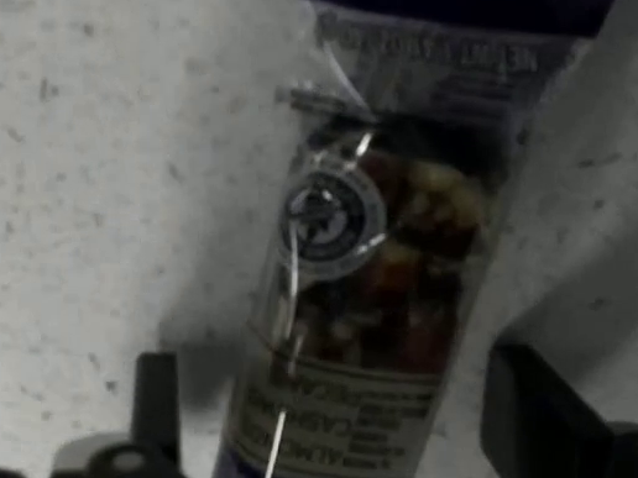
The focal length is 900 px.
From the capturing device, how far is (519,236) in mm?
163

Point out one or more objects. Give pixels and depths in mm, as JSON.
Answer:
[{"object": "granola bar", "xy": [376, 289], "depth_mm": 144}]

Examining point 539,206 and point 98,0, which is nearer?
point 98,0

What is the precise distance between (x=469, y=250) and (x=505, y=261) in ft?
0.069

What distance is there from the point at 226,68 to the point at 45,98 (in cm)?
3.0

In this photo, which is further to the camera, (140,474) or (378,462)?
(378,462)

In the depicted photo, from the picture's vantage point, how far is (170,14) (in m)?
0.143

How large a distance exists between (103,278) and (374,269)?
0.049m

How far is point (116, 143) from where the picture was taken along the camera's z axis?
15.0 cm

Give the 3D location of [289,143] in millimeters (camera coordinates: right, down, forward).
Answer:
(-5, -16, 153)

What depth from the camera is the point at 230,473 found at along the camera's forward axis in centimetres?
16.1

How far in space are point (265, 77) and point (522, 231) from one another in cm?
5.2

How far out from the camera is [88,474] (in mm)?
116

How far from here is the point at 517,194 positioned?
0.160 meters

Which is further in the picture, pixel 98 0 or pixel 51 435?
pixel 51 435

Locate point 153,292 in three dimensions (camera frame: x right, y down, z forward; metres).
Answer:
(-0.030, 0.010, 0.161)

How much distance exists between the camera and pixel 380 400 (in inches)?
5.94

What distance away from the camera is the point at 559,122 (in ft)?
0.512
